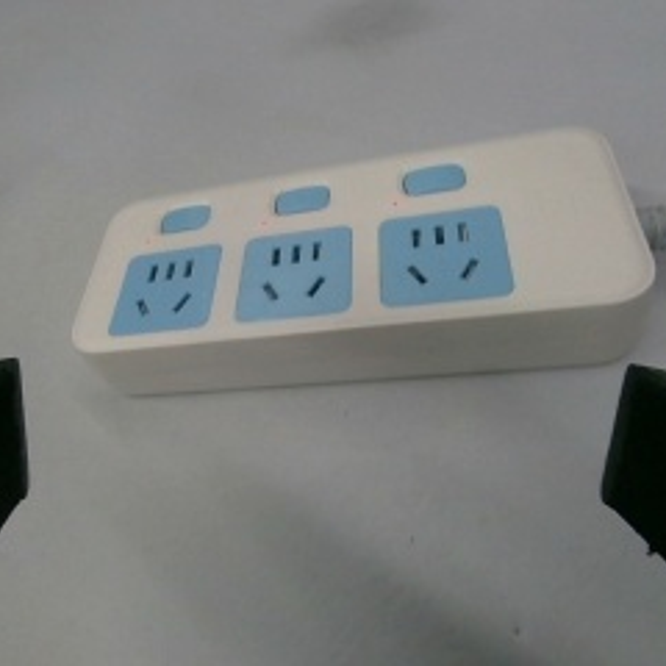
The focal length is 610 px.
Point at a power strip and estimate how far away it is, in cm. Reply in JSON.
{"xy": [453, 259], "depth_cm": 16.5}
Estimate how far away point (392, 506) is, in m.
0.160
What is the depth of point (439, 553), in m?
0.150
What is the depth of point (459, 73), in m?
0.260
